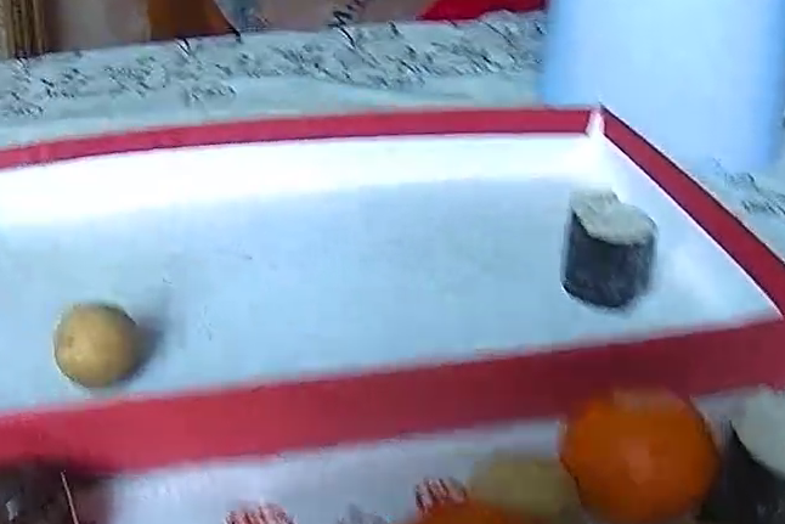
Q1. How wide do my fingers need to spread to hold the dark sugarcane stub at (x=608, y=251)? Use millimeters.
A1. 35 millimeters.

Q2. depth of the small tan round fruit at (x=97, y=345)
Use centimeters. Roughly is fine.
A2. 28 centimeters.

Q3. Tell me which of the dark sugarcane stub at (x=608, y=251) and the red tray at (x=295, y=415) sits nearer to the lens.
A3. The red tray.

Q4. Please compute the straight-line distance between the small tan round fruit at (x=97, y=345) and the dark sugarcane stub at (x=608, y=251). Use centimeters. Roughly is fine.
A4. 18 centimeters.

